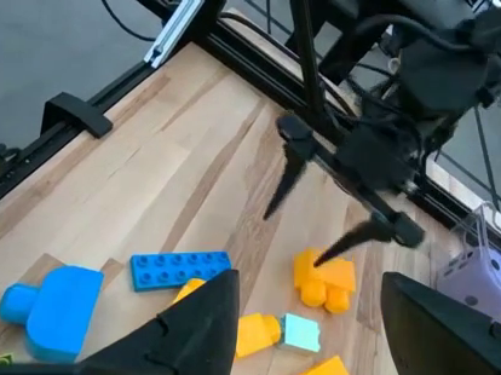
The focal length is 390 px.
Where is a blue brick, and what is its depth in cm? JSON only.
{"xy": [166, 270], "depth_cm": 35.4}
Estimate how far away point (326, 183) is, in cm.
57.6
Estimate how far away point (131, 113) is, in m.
0.448
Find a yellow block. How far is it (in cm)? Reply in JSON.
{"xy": [257, 327], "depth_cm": 35.0}
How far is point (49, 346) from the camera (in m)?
0.257
